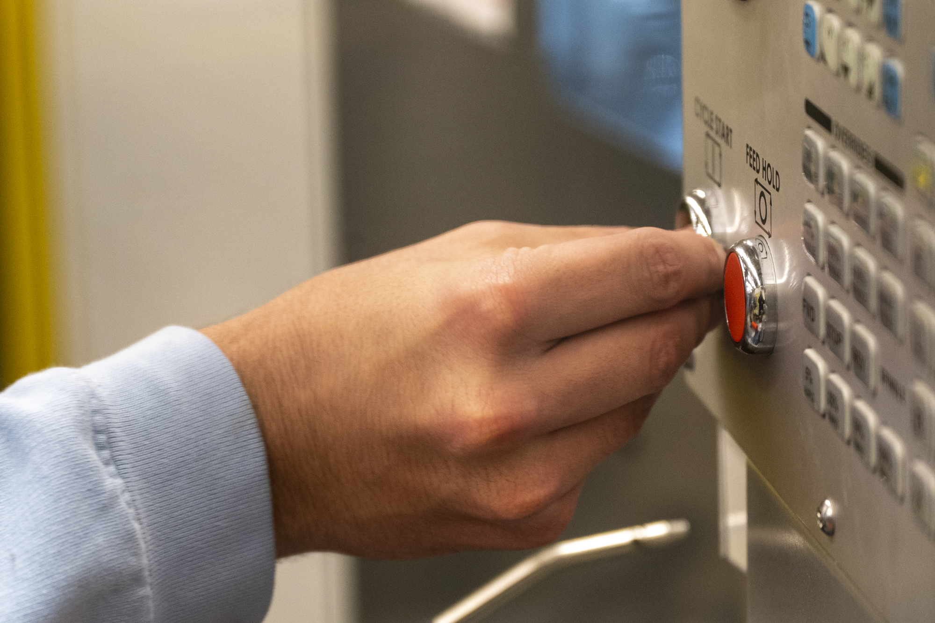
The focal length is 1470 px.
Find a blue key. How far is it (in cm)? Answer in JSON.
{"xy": [892, 87], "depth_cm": 35.0}
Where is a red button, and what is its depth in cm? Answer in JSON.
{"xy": [735, 297], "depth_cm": 43.0}
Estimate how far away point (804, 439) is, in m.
0.413
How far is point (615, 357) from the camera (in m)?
0.465
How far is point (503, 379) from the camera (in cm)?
47.0
